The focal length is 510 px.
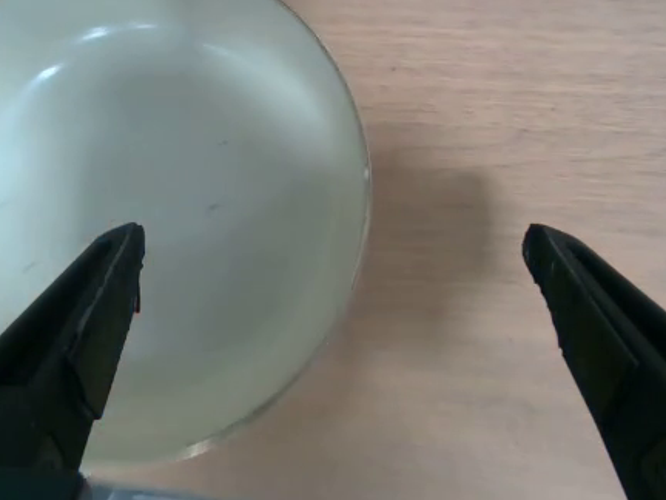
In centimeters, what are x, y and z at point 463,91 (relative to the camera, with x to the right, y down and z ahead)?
(3.9, -4.7, 15.4)

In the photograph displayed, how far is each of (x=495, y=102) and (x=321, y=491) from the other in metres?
0.128

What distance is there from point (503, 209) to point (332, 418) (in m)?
0.081

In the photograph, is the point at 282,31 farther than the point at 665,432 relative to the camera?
Yes

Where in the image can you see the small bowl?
(102, 204)

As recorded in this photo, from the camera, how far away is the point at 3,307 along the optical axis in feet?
0.507

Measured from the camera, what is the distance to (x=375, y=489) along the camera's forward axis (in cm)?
15.4

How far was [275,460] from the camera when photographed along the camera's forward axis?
6.11 inches

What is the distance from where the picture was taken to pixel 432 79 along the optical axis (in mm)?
154

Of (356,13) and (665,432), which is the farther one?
(356,13)

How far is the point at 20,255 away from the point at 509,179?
154mm

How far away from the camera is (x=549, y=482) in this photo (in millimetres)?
151

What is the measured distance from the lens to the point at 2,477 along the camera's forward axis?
0.183 ft

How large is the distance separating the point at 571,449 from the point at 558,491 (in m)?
0.013

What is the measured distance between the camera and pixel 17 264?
0.512ft

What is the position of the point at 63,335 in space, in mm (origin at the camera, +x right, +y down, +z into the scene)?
(-44, 14, 80)

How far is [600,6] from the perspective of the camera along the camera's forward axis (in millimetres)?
150
